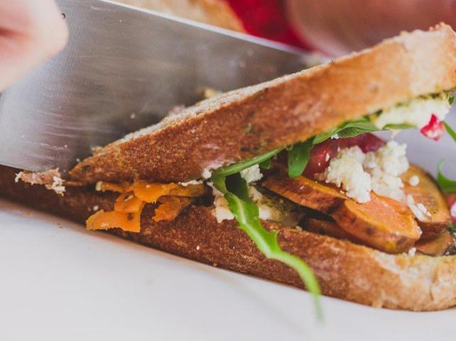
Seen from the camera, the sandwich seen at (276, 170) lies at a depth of 10.2 in.
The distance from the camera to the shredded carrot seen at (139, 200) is 10.2 in.
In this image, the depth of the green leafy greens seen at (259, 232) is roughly 9.3 in.
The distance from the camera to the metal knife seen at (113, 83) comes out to 11.1 in.
